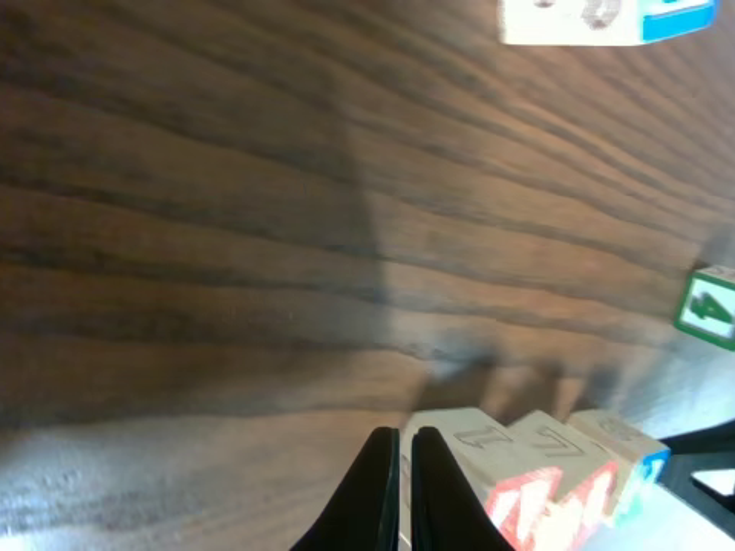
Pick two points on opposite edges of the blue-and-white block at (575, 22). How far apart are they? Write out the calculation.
Physical span ≈ 4.1 cm
Edges: (501, 22), (712, 22)
Span in pixels = 712 − 501 = 211 px
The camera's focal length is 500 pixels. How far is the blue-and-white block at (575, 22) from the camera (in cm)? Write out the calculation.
Distance from the camera = focal length × physical span ÷ span in pixels = 500 × 4.1 ÷ 211 = 9.7 cm
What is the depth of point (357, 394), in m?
0.115
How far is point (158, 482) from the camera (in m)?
0.089
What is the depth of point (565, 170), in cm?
13.8
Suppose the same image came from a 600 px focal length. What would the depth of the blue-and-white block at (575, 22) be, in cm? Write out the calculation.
Distance from the camera = focal length × physical span ÷ span in pixels = 600 × 4.1 ÷ 211 = 11.7 cm
